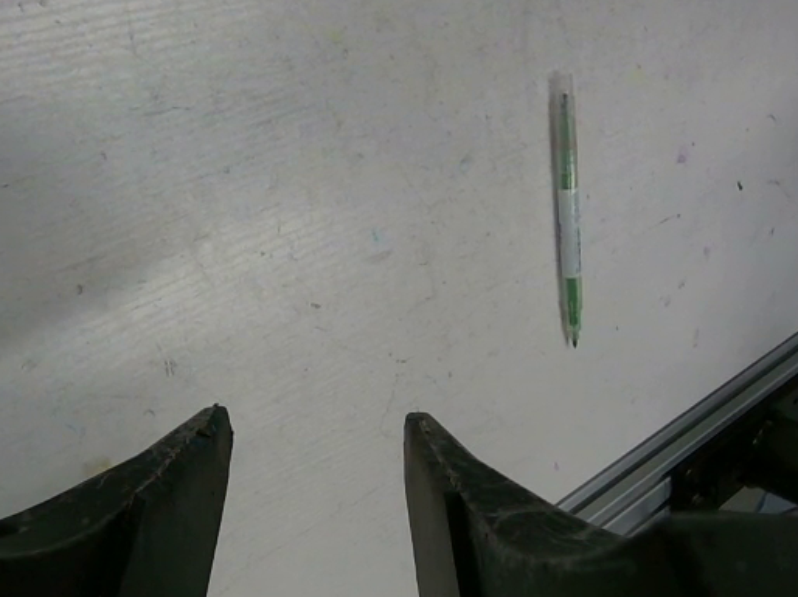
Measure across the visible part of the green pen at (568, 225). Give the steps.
Actual size ≈ 14.5 cm
Edges: (562, 75), (574, 346)
Apparent size = √((574 - 562)² + (346 - 75)²) = 271 px
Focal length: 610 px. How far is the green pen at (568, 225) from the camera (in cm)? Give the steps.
Depth = focal length × actual size / apparent size = 610 × 14.5 / 271 = 32.6 cm
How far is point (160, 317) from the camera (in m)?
0.229
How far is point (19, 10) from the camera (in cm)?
17.8
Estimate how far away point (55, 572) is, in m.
0.061
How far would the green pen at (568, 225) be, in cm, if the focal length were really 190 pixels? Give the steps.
Depth = focal length × actual size / apparent size = 190 × 14.5 / 271 = 10.2 cm
